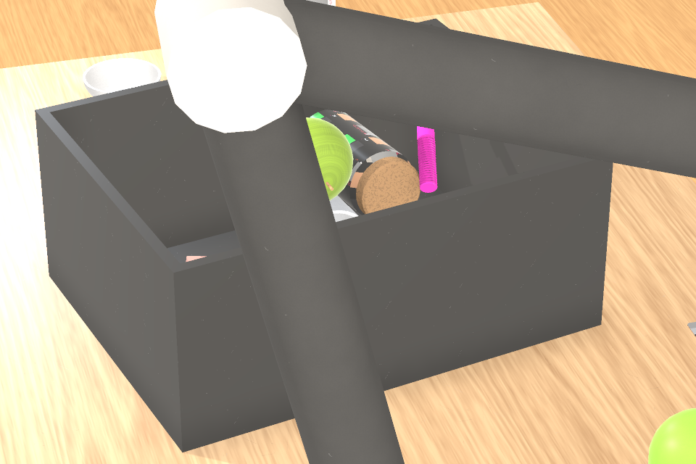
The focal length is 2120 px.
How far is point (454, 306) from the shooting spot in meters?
1.764

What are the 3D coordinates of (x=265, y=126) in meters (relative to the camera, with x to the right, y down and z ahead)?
(-0.044, -0.056, 1.123)

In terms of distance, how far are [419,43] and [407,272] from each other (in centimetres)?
61.0

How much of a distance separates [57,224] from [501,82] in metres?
0.802

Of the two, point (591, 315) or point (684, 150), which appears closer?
point (684, 150)

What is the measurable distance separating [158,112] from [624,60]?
6.931 feet

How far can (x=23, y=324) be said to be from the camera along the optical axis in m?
1.857

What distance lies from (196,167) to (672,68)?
2063mm

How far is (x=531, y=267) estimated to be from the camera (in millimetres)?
1784

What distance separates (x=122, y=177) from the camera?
6.238ft

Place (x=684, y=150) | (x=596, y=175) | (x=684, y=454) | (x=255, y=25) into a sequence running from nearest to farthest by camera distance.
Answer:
(x=255, y=25), (x=684, y=150), (x=684, y=454), (x=596, y=175)

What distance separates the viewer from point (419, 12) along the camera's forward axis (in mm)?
4054

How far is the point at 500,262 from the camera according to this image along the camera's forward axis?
1.765 m

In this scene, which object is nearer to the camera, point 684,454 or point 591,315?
point 684,454

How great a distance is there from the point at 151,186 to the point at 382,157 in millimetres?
220

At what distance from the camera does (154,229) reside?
1945 millimetres

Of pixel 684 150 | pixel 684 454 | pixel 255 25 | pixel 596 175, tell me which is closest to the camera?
pixel 255 25

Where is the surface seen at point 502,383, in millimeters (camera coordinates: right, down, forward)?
(130, 128, 1779)

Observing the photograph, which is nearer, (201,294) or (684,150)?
(684,150)

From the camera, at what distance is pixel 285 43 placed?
1.086 m

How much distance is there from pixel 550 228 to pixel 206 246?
1.168 ft

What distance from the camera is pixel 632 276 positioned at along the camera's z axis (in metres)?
1.924

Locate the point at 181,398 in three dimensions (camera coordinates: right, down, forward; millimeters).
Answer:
(-131, 131, 1671)
